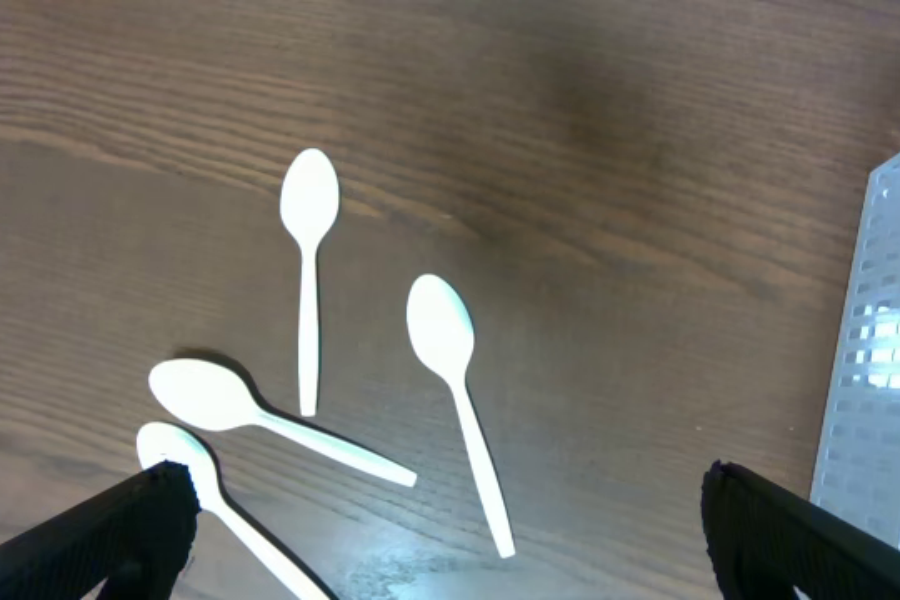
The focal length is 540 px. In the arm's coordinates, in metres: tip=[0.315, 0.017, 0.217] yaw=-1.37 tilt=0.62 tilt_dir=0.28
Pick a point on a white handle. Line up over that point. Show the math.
White handle: at (480, 460)
Where the gripper would land: (460, 422)
Offset right in the image ≈ 0.012 m
Offset up in the image ≈ -0.022 m
Image right, in the arm's axes = (cos(yaw), sin(yaw)) = (cos(-1.37), sin(-1.37)) = (0.199, -0.980)
Image up, in the arm's axes = (-sin(yaw), cos(yaw)) = (0.980, 0.199)
Move = offset right × image right + offset up × image up = 0.012 × (0.199, -0.980) + (-0.022) × (0.980, 0.199) = (-0.019, -0.016) m
Target = tip + move = (0.315, 0.017) + (-0.019, -0.016) = (0.296, 0.001) m
Distance to move = √((-0.019)² + (-0.016)²) = 0.025 m
Lined up before moving (within 0.02 m)? 0.025 ≥ 0.02, so no
